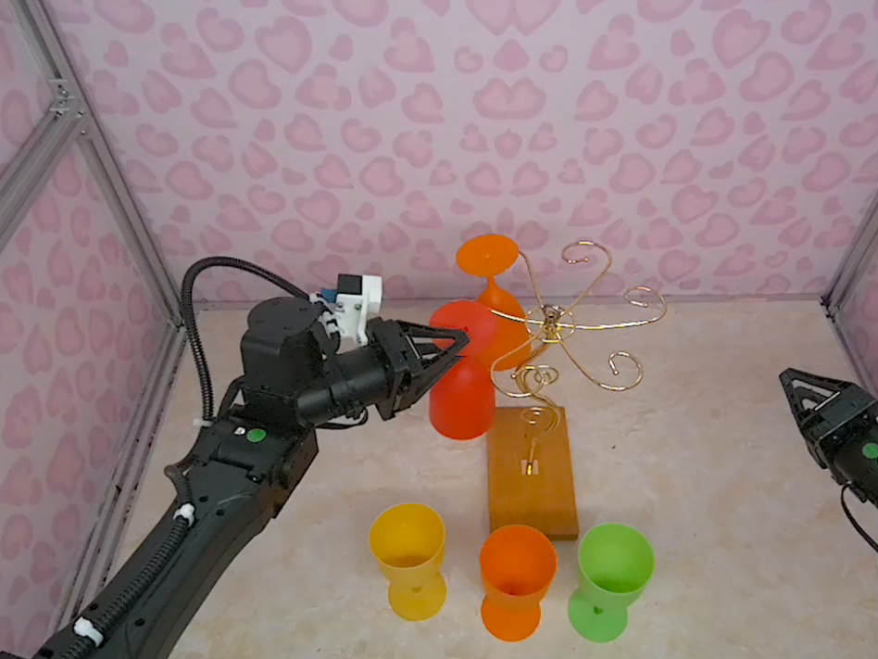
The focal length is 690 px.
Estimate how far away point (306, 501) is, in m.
0.984
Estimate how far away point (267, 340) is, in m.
0.556
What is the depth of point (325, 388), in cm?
62.8
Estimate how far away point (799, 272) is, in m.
1.227
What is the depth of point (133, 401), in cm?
114.8
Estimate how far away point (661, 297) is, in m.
1.252
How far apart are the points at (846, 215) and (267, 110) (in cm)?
92.6
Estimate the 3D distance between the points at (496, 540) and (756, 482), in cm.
44.8
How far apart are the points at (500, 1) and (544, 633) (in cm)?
80.2
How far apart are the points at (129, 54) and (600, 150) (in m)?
0.666
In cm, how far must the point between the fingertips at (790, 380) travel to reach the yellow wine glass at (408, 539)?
46.6
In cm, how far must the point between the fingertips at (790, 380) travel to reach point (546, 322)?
26.3
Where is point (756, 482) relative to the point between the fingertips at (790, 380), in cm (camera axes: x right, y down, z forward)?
7.6, 15.5, 27.1
